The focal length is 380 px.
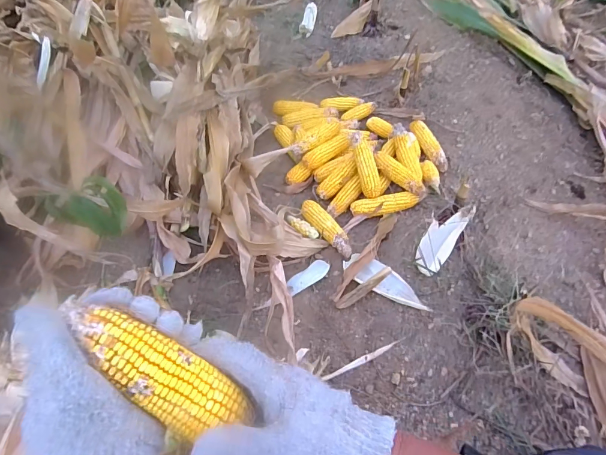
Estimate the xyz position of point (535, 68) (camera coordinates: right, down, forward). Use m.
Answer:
(0.832, -0.570, 1.363)

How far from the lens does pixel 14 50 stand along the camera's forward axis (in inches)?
38.94

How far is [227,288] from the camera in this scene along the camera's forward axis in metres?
0.916

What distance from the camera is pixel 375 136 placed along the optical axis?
1.136m

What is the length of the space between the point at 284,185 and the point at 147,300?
787 mm

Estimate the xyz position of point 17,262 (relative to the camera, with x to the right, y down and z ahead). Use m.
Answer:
(-0.692, 0.084, 0.925)

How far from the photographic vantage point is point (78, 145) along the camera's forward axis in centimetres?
94.5

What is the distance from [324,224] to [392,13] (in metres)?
0.990

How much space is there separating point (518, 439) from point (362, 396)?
27.7 centimetres

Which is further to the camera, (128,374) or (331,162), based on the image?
(331,162)

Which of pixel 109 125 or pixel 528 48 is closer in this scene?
pixel 109 125

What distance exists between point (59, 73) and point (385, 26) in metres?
1.101

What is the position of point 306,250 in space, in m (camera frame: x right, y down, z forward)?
(0.010, 0.056, 0.943)

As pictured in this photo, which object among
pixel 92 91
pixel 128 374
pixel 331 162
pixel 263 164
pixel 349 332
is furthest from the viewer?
pixel 92 91

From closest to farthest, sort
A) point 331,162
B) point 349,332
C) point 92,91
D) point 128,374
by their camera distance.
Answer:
point 128,374 < point 349,332 < point 331,162 < point 92,91

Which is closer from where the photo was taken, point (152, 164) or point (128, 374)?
point (128, 374)

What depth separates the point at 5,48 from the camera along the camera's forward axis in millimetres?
974

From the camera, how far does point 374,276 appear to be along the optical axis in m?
0.865

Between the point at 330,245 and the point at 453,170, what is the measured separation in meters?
0.398

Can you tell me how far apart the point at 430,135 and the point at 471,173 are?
0.152 metres

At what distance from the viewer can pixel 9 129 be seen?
88.9 centimetres

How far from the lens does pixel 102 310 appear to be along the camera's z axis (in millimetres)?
288

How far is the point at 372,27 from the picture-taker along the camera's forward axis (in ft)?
4.674
